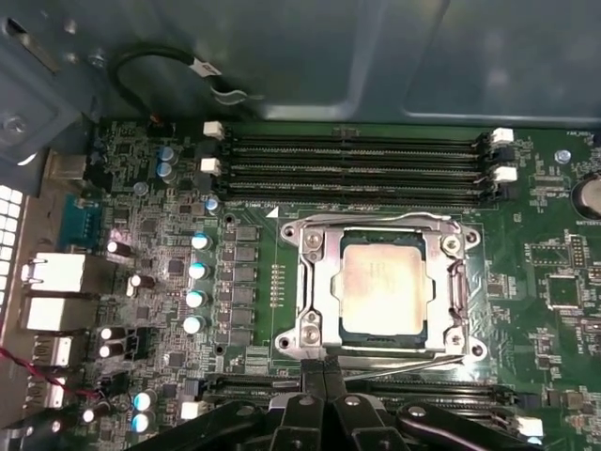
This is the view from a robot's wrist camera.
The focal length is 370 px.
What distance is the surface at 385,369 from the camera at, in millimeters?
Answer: 178 mm
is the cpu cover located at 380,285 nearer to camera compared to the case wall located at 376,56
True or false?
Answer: false
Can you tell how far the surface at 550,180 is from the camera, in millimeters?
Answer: 197 mm
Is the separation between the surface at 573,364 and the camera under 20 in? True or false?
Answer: true
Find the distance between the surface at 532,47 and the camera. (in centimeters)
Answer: 14.5 cm
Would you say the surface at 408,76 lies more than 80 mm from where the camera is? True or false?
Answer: true
